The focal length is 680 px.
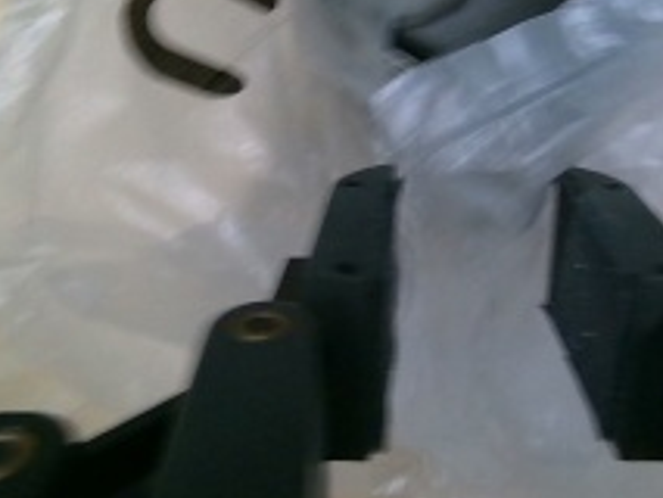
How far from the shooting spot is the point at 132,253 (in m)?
0.158

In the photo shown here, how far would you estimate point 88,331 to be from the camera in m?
0.162

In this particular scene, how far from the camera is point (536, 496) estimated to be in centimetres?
12.9

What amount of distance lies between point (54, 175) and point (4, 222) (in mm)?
16

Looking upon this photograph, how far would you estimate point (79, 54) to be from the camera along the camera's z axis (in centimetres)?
17.3

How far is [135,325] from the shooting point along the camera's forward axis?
0.515 ft

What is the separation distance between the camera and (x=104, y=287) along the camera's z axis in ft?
0.526

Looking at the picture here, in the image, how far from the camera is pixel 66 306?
164 millimetres

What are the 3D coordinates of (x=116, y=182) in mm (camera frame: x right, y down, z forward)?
(-49, -16, 164)

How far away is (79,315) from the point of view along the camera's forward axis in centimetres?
16.3

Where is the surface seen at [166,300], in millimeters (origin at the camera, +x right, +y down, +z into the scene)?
(-35, 11, 155)

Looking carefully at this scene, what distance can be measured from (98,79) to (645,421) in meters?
0.146

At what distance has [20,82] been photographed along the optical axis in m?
0.175

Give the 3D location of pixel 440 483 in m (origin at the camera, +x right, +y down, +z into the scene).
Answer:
(0.022, 0.047, 0.136)

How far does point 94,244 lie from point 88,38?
0.052 metres
